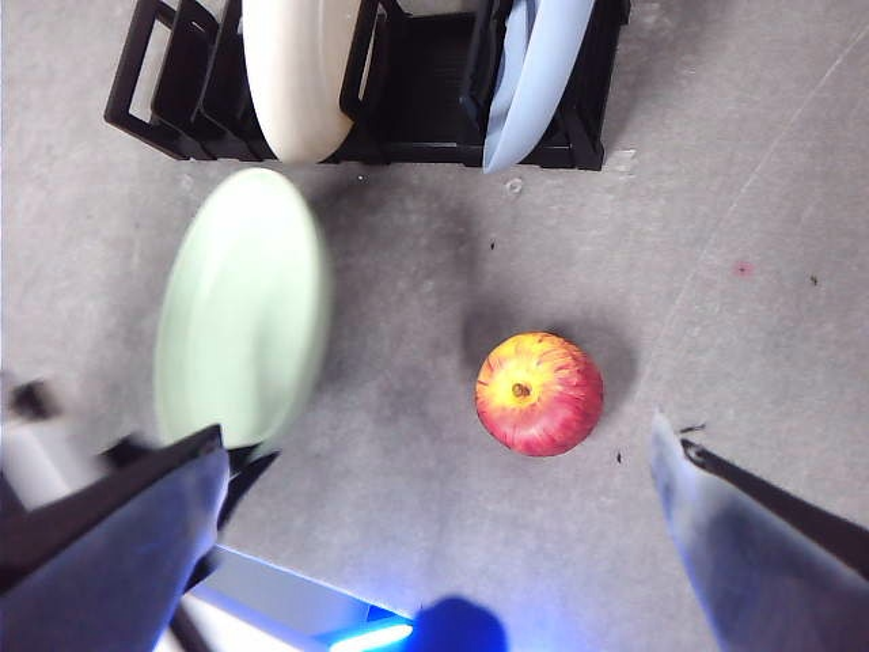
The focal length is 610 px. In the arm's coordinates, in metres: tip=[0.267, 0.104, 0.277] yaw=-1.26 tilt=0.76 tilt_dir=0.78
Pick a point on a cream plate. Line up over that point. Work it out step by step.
Cream plate: at (299, 76)
Going straight down, the gripper lands at: (614, 485)
Gap right in the picture ≈ -0.138 m
Gap up in the picture ≈ 0.219 m
Picture right, in the arm's axes = (cos(yaw), sin(yaw)) = (cos(-1.26), sin(-1.26)) = (0.306, -0.952)
Picture up, in the arm's axes = (-sin(yaw), cos(yaw)) = (0.952, 0.306)
Move = gap right × picture right + gap up × picture up = -0.138 × (0.306, -0.952) + 0.219 × (0.952, 0.306) = (0.166, 0.198) m
Target = tip + move = (0.267, 0.104) + (0.166, 0.198) = (0.433, 0.302) m
Length of the move = √(0.166² + 0.198²) = 0.258 m
Lined up already (within 0.02 m)? 0.258 ≥ 0.02, so no
